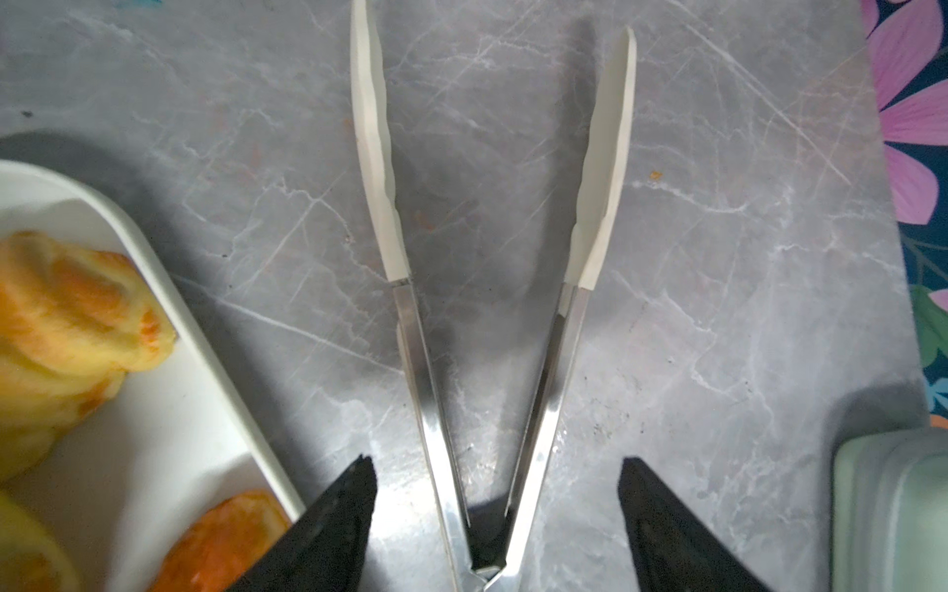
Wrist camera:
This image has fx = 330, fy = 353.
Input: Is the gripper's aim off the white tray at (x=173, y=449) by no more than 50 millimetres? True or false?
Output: False.
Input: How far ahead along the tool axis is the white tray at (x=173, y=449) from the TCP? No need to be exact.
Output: The white tray at (x=173, y=449) is 2 centimetres ahead.
